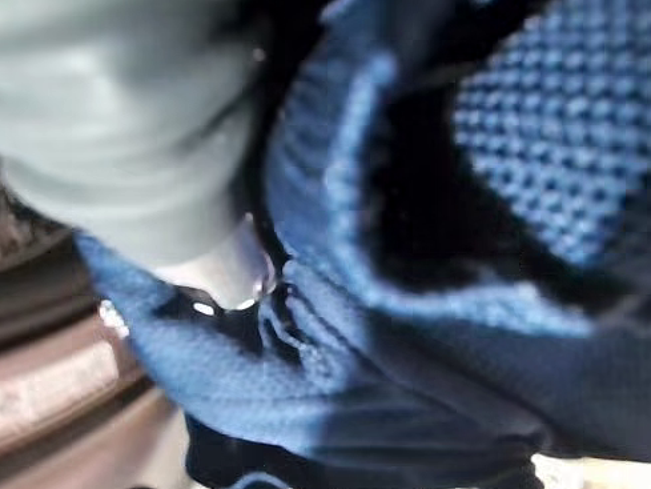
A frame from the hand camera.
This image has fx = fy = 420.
1. what is distance between the spot at (639, 240) and the spot at (155, 39)
Measure in cm. Just the number.
8.6
2. need distance the spot at (561, 8) to the spot at (316, 415)
Measure in cm. Just the number.
8.5
3. The spot at (639, 240) — depth in cm? Just the number.
7.6
4. Which object has the greater depth, the spot at (124, 84) or the spot at (68, 425)?
spot at (68, 425)
